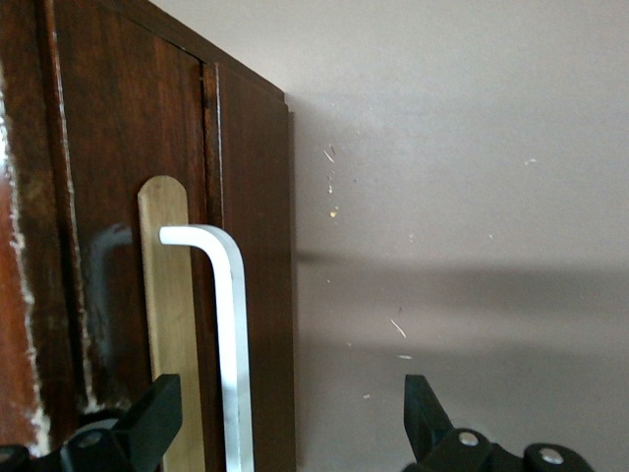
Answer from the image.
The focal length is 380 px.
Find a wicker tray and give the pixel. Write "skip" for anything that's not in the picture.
skip

So how far away from us is the white bar handle @ (x=227, y=334) in this picture? Answer in centimetres. Write "skip" for anything that's not in the picture.
15.5

